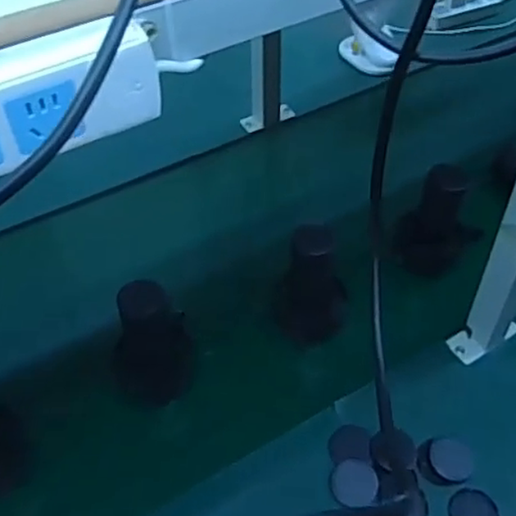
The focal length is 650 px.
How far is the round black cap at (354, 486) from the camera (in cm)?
72.6
